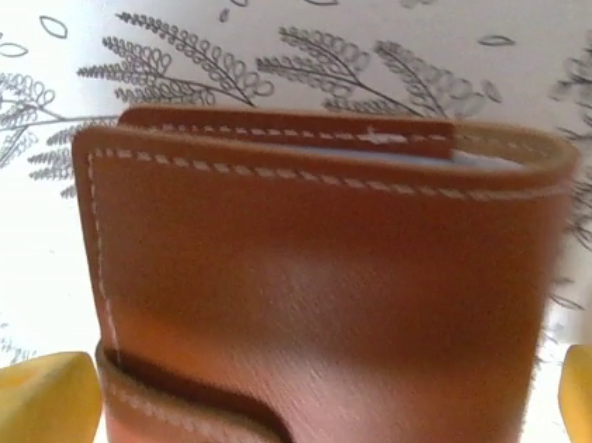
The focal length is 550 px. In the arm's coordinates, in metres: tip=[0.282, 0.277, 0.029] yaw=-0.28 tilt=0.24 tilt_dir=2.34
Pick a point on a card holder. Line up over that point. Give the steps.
Card holder: pixel (319, 263)
Spot straight below the gripper: (330, 373)
Gap right in the image ≈ 0.001 m
Gap up in the image ≈ 0.028 m
Image right, in the arm's axes = (cos(yaw), sin(yaw)) = (cos(-0.28), sin(-0.28)) = (0.961, -0.276)
Image up, in the arm's axes = (-sin(yaw), cos(yaw)) = (0.276, 0.961)
Move = gap right × image right + gap up × image up = 0.001 × (0.961, -0.276) + 0.028 × (0.276, 0.961) = (0.009, 0.027) m
New position = tip + move = (0.282, 0.277) + (0.009, 0.027) = (0.291, 0.304) m
Length of the move = √(0.009² + 0.027²) = 0.028 m
Lined up before the move (within 0.02 m)? 0.028 ≥ 0.02, so no
